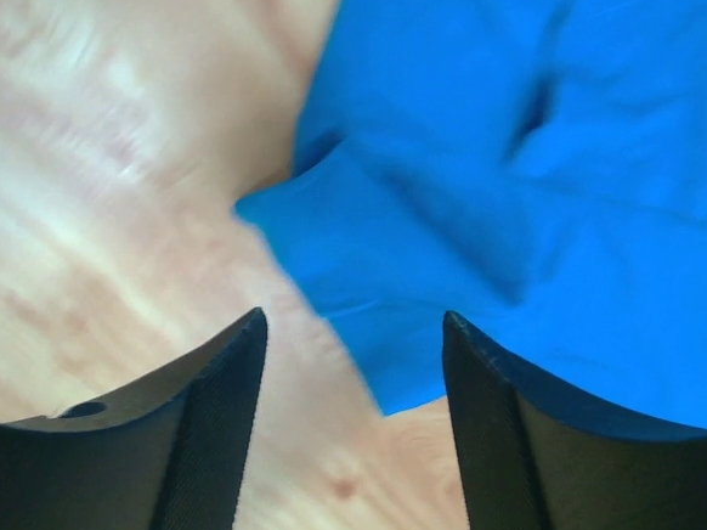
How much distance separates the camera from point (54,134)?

The z-distance from the camera to point (54,134) is 19.1 cm.

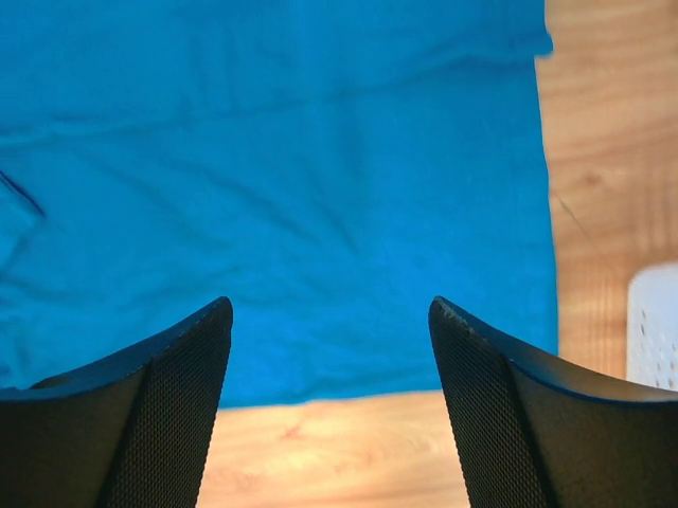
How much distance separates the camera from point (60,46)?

The z-distance from the camera to point (60,46) is 25.1 cm.

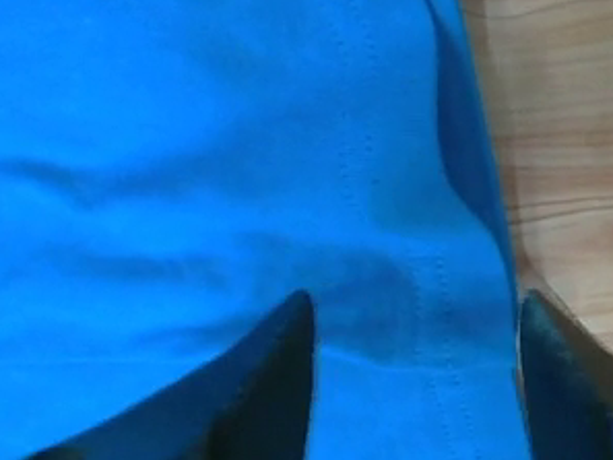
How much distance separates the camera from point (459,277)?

The z-distance from the camera to point (459,277) is 18.2 cm.

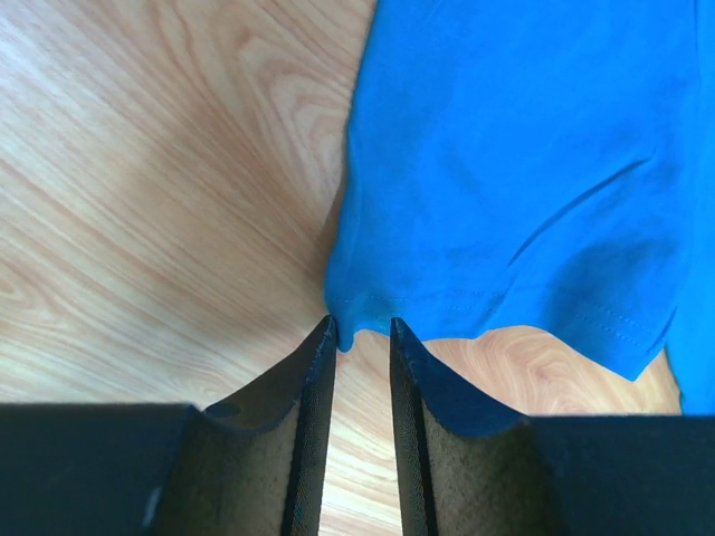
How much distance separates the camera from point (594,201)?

The z-distance from the camera to point (594,201) is 17.8 cm.

